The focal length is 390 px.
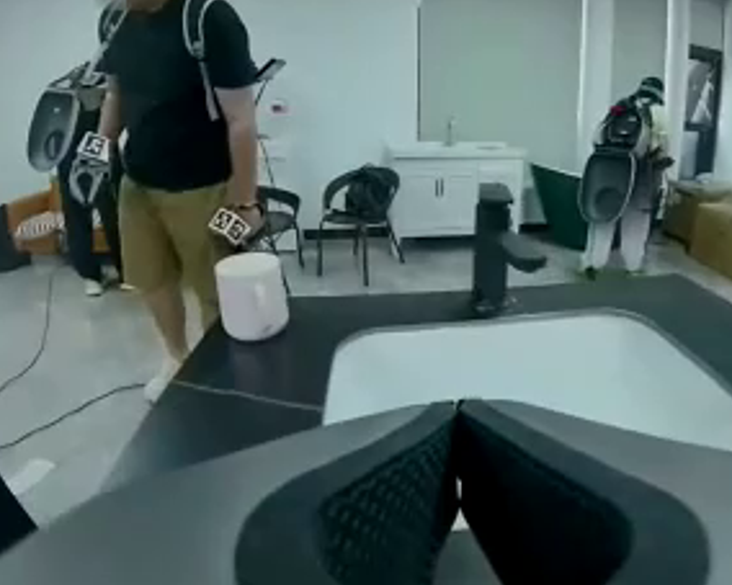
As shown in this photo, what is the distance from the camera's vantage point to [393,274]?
2.560 m

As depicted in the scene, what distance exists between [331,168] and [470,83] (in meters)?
1.360

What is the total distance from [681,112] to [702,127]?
55.6cm

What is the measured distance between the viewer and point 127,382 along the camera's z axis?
1.628m

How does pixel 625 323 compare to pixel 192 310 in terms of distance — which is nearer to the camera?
pixel 625 323

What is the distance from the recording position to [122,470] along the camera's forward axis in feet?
1.034

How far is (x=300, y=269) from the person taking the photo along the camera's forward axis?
105.86 inches

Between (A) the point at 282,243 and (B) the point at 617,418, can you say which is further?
(A) the point at 282,243

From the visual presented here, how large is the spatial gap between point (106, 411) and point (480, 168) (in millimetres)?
2524

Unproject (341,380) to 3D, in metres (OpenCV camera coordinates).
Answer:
(-0.028, 0.096, 0.434)

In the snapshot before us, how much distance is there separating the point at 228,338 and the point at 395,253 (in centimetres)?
243.6

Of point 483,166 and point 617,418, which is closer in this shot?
point 617,418

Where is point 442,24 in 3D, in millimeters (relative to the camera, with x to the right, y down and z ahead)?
(543, -2140, 2600)

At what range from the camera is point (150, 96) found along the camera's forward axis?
2.951 ft

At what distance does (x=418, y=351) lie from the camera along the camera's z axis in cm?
48.6

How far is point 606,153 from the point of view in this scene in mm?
1852

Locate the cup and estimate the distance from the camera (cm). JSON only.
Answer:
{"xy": [253, 297], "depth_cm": 48.4}

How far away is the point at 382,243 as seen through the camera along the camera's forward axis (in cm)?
310.8
